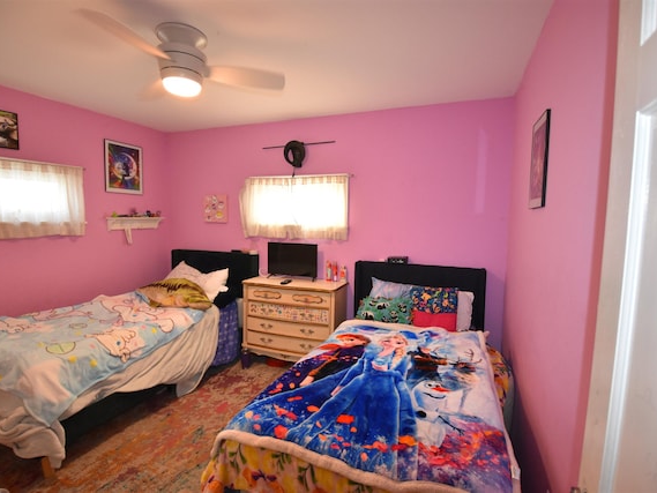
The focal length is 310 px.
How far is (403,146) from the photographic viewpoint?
3005 mm

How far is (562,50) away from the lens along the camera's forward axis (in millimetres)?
1318

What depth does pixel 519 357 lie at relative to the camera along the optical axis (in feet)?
6.48

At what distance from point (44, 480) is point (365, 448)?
2.00 meters

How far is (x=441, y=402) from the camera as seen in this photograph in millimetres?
1484

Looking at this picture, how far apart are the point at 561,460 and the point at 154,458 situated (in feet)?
7.44

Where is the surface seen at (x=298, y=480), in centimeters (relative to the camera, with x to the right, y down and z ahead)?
(-11, 91, 122)

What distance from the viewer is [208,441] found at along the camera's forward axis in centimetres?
221

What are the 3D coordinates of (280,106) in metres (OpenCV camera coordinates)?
(-0.46, -1.35, 3.02)

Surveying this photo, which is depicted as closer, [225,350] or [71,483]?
[71,483]

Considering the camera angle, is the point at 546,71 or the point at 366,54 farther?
the point at 366,54

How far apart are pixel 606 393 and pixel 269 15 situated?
6.58ft

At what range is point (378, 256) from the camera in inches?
125

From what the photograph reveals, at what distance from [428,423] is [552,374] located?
56 cm

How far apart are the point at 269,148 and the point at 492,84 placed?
7.42 feet

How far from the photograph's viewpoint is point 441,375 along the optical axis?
67.5 inches

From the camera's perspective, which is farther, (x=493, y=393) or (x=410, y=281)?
(x=410, y=281)

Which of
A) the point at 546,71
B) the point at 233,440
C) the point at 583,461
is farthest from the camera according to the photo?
the point at 546,71

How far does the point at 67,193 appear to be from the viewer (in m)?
3.01

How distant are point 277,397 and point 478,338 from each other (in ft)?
4.97

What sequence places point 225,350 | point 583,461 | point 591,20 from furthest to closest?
point 225,350, point 591,20, point 583,461

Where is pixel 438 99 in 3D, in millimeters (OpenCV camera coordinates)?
(984, -1310, 2757)

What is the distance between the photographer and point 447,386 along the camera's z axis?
1.61 meters
